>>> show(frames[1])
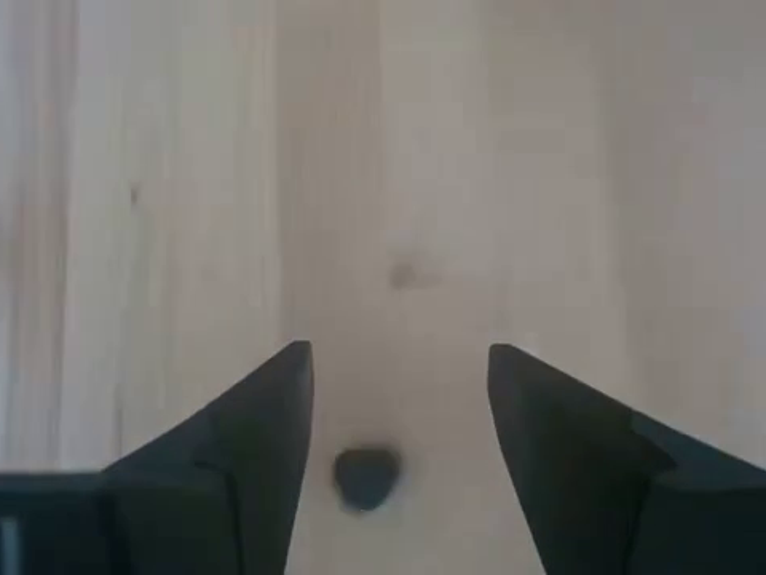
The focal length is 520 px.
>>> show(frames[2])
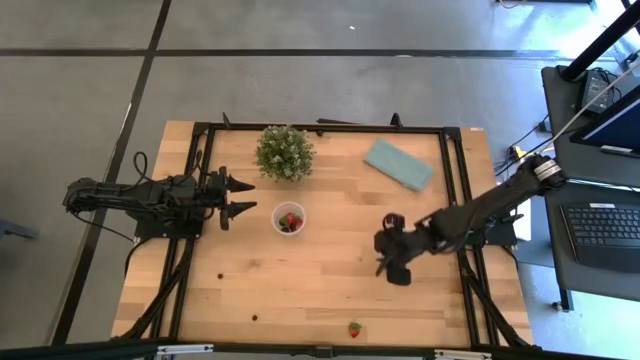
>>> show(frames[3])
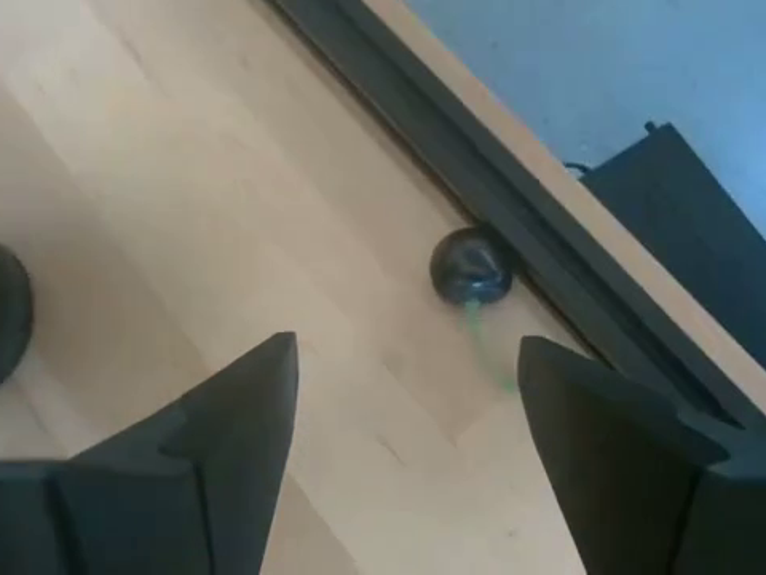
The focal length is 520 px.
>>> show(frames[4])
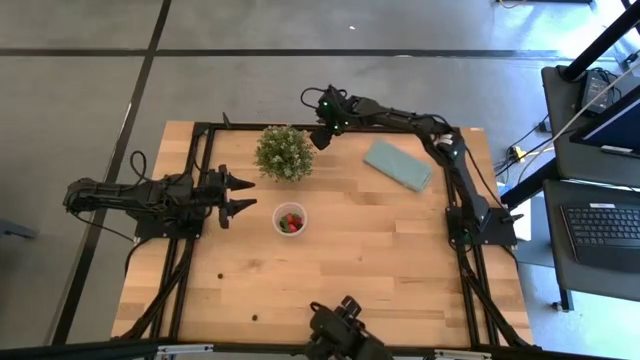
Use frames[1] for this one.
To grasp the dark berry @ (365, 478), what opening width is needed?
2.7 cm.
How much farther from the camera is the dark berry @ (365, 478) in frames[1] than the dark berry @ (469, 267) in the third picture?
4.4 cm.
